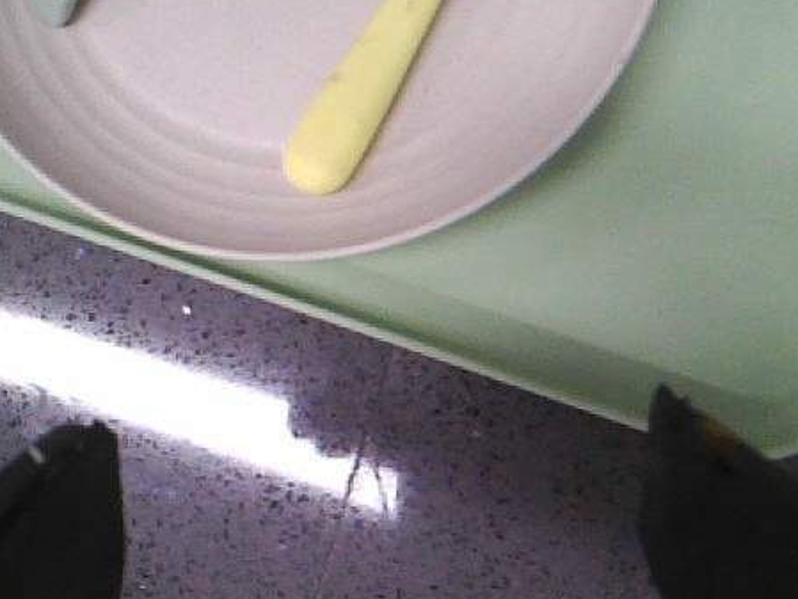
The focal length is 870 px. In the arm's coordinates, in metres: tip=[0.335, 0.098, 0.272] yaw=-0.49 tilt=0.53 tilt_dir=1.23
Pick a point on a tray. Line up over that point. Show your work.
Tray: at (706, 246)
Where the gripper would land: (424, 427)
Gap right in the image ~ 0.086 m
Gap up in the image ~ 0.051 m
Image right, in the arm's axes = (cos(yaw), sin(yaw)) = (cos(-0.49), sin(-0.49)) = (0.882, -0.471)
Image up, in the arm's axes = (-sin(yaw), cos(yaw)) = (0.471, 0.882)
Move = gap right * image right + gap up * image up = 0.086 * (0.882, -0.471) + 0.051 * (0.471, 0.882) = (0.100, 0.004) m
Target = tip + move = (0.335, 0.098) + (0.100, 0.004) = (0.435, 0.102) m
Length of the move = sqrt(0.100**2 + 0.004**2) = 0.100 m
Lined up before moving (within 0.02 m)? 0.100 >= 0.02, so no
